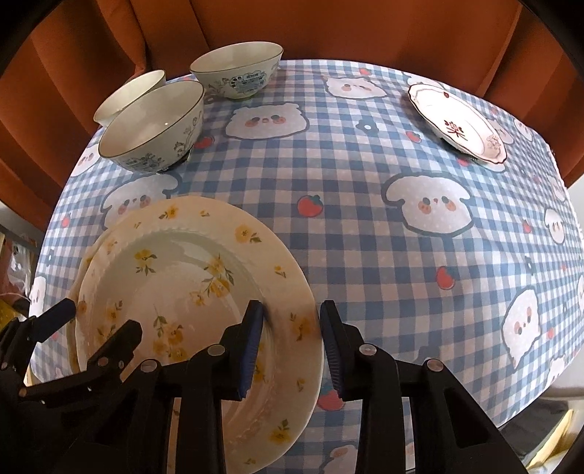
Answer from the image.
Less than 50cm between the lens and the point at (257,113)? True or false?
true
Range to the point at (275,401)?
9.4cm
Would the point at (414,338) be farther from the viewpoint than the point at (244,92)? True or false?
false
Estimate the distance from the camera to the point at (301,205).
19.9cm
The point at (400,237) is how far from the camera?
18.4cm
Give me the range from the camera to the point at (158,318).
13.3cm
